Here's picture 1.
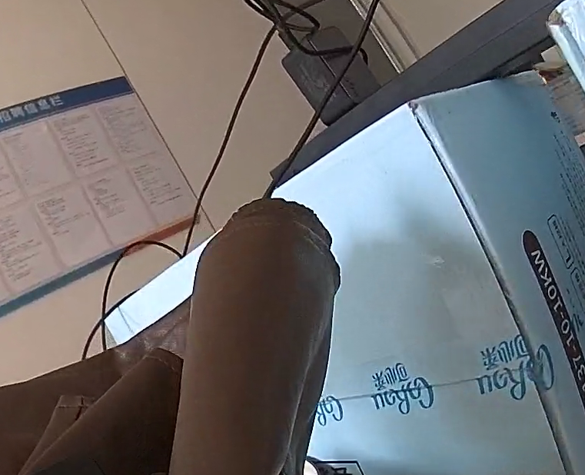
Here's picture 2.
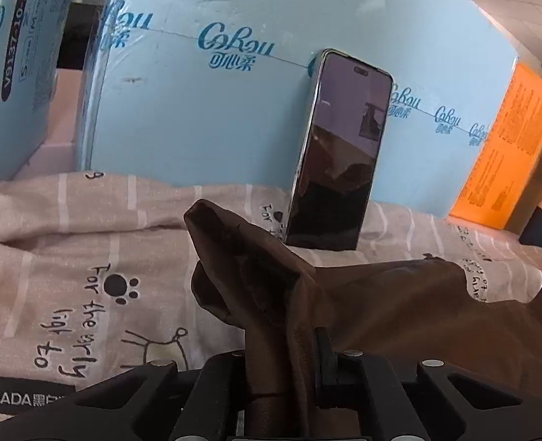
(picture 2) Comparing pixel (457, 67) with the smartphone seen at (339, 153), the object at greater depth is pixel (457, 67).
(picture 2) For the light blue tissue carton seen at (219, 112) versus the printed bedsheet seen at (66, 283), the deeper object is the light blue tissue carton.
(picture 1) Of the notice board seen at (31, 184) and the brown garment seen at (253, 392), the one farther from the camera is the notice board.
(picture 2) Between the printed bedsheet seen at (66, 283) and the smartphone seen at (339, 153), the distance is 0.2 m.
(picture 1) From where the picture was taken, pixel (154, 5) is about 2.8 m away.
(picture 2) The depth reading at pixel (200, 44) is 0.2 m.
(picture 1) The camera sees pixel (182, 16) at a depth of 2.9 m.
